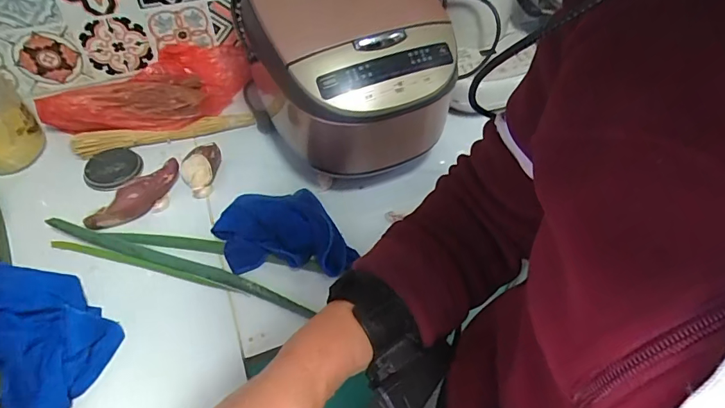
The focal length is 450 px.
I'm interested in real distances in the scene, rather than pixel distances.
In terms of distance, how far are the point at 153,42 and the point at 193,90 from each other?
0.112 m

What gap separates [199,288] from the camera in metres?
0.578

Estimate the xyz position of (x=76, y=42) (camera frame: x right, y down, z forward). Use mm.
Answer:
(-454, -257, 708)

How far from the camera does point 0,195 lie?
0.717 m

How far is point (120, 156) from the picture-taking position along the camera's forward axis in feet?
2.249

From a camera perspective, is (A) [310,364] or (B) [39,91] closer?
(A) [310,364]

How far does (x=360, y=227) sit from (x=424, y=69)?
0.275 meters

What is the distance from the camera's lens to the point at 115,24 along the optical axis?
70.0cm

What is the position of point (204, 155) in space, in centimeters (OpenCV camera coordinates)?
(-23.5, -7.2, 66.5)

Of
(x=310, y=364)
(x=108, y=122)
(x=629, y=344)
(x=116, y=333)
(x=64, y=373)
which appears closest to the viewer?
(x=629, y=344)

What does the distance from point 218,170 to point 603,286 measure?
60.7 centimetres

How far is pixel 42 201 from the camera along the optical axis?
0.740 metres

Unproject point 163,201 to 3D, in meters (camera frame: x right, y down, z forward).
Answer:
(-0.289, -0.004, 0.648)

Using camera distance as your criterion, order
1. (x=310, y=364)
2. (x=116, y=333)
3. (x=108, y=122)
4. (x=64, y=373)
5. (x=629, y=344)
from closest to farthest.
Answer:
(x=629, y=344) < (x=310, y=364) < (x=64, y=373) < (x=116, y=333) < (x=108, y=122)

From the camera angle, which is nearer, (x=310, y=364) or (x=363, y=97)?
(x=310, y=364)

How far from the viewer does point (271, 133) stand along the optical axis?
0.740 m

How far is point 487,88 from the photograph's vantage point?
0.758 meters

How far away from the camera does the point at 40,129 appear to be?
72.9 cm

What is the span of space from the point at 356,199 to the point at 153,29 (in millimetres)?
436

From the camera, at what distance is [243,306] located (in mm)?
555

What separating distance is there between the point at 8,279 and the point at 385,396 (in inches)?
19.08

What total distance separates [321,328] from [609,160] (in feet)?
0.633

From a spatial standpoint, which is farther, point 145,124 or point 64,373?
point 145,124
